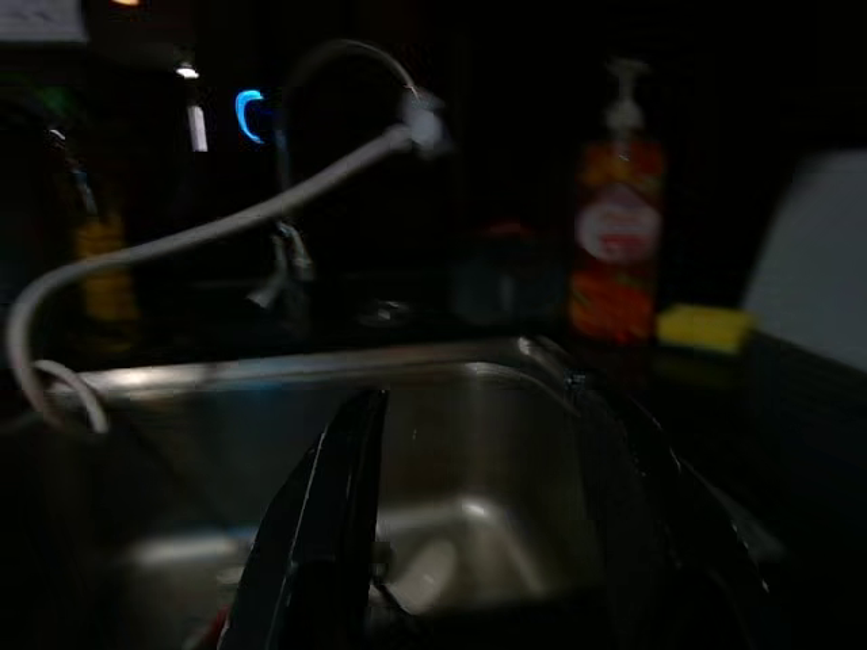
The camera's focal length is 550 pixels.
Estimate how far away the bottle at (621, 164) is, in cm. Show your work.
Actual span ≈ 28.7 cm
Opposite edges: (608, 340), (629, 60)
Span in the image = √((629 − 608)² + (340 − 60)²) = 281 px
Distance from the camera = focal length × actual span ÷ span in the image = 550 × 28.7 ÷ 281 = 56.2 cm
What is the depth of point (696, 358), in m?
0.552
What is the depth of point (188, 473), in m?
0.604
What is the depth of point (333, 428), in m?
0.092
